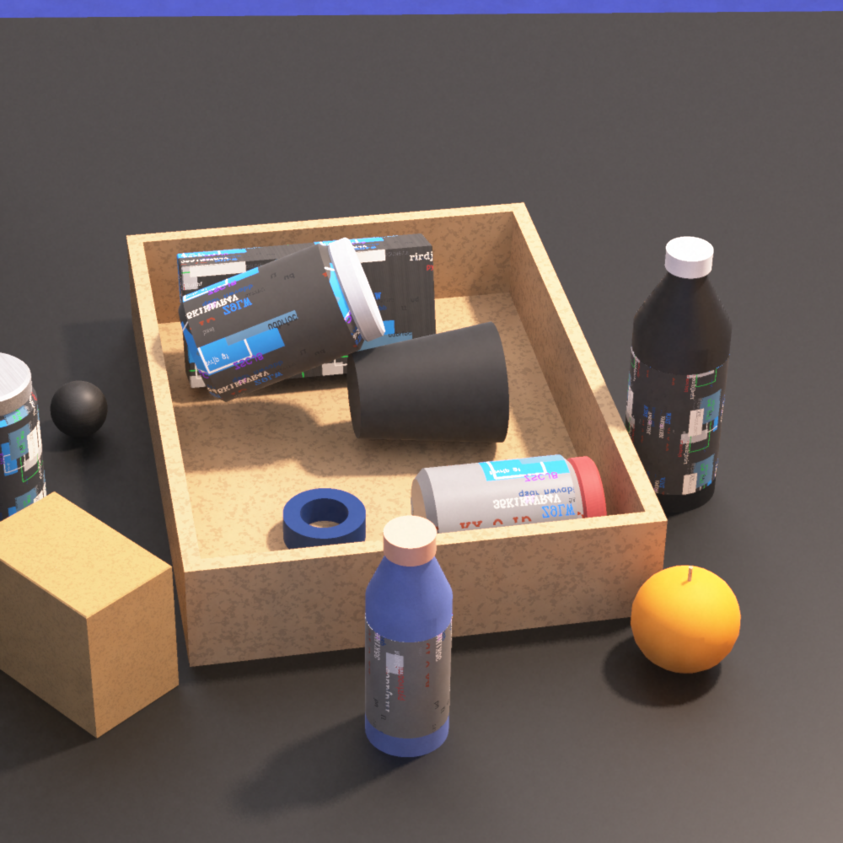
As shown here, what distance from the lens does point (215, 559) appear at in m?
1.417

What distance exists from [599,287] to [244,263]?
1.024ft

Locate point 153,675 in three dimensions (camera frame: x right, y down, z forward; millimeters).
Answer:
(-161, 153, 1412)

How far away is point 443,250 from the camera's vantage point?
177.3cm

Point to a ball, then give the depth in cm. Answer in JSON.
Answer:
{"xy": [78, 409], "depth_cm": 162.0}

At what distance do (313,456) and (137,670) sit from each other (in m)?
0.277

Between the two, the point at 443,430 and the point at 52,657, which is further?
the point at 443,430

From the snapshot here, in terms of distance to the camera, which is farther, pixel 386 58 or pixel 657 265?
pixel 386 58

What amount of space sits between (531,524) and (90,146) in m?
0.712

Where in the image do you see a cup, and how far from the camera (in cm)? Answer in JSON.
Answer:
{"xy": [432, 388], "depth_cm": 158.7}

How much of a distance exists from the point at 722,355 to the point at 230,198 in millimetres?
550

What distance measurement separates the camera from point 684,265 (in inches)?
58.82

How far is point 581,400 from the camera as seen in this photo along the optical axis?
1.604 meters

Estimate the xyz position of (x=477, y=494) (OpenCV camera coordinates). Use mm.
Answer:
(35, 46, 1476)

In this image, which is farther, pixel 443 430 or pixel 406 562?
pixel 443 430

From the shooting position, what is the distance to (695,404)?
1535 millimetres

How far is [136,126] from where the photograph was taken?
2.023 metres

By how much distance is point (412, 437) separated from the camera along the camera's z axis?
5.278ft

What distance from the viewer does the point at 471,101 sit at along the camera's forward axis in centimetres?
207.1
